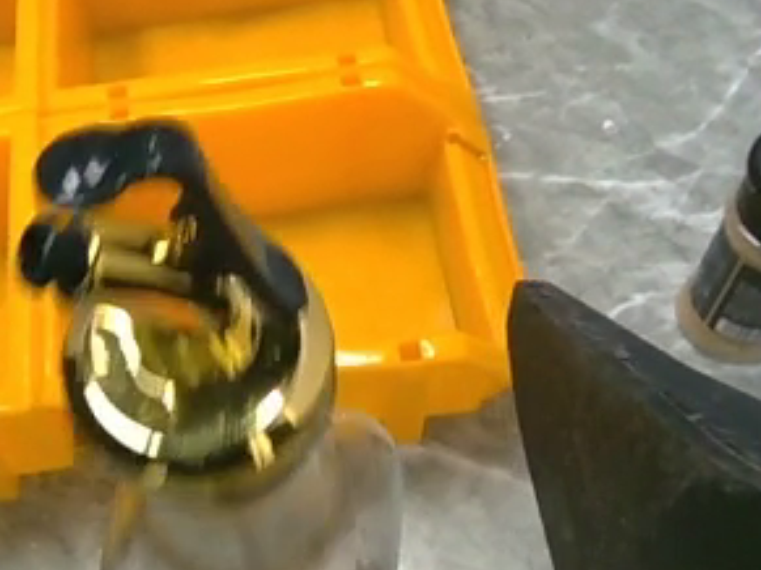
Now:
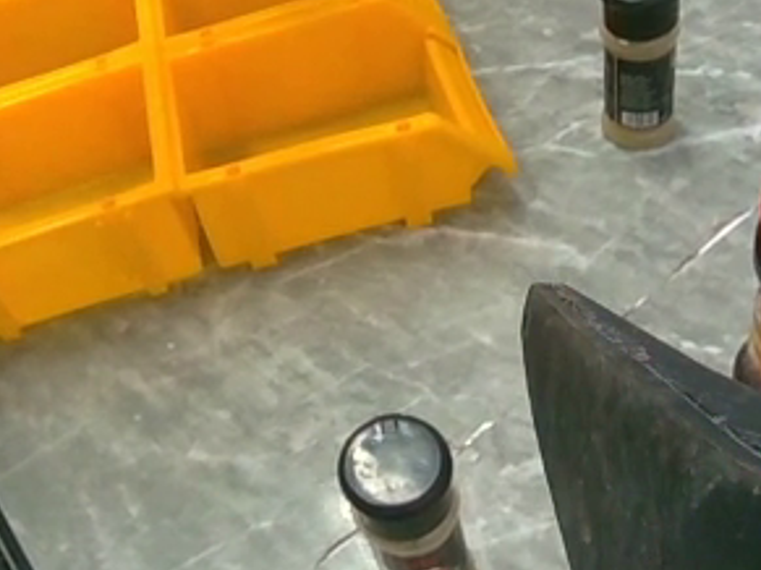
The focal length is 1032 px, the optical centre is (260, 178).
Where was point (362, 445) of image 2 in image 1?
out of view
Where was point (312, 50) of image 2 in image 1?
[277, 139]
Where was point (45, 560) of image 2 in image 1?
out of view
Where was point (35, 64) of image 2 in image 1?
out of view
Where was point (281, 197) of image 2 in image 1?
hidden
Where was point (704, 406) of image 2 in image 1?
on the gripper
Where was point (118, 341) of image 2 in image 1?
out of view
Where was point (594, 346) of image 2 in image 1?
on the gripper
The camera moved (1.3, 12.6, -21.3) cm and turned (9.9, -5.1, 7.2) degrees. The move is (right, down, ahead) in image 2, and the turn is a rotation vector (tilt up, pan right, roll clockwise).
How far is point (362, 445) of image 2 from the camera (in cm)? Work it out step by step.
Match in image 1: out of view, so can't triangulate
Estimated depth ≈ 37.2 cm
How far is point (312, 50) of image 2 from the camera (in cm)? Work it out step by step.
Match in image 1: (277, 139)
Lens distortion: small
With the camera's turn undone = (277, 139) rotated by (-9.9, 5.1, -7.2) degrees = (376, 310)
Disparity in y = 310 - 50 = 260 px
Pixels from centre = 310 - 178 = 132 px
Depth = (focal length × move down - pixels from centre × move ahead) / disparity = (1032 × 12.6 - 132 × (-21.3)) / 260 = (13003.2 - (-2811.6)) / 260 = 15814.8 / 260 = 60.8 cm
